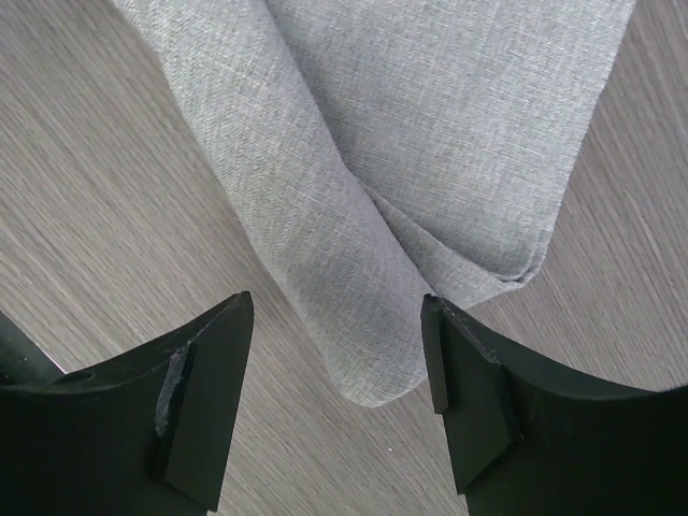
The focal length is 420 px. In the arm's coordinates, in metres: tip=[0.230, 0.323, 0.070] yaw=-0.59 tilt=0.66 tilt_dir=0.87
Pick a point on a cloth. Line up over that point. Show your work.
Cloth: pixel (390, 142)
Where the gripper would land: (335, 296)
Error right in the image ≈ 0.027 m
Error up in the image ≈ 0.060 m
Image right, in the arm's axes = (cos(yaw), sin(yaw)) = (cos(-0.59), sin(-0.59)) = (0.831, -0.556)
Image up, in the arm's axes = (-sin(yaw), cos(yaw)) = (0.556, 0.831)
Move = error right * image right + error up * image up = 0.027 * (0.831, -0.556) + 0.060 * (0.556, 0.831) = (0.056, 0.035) m
New position = tip + move = (0.230, 0.323) + (0.056, 0.035) = (0.286, 0.358) m
Length of the move = sqrt(0.056^2 + 0.035^2) = 0.066 m
Lined up to begin with (within 0.02 m)? 0.066 >= 0.02, so no
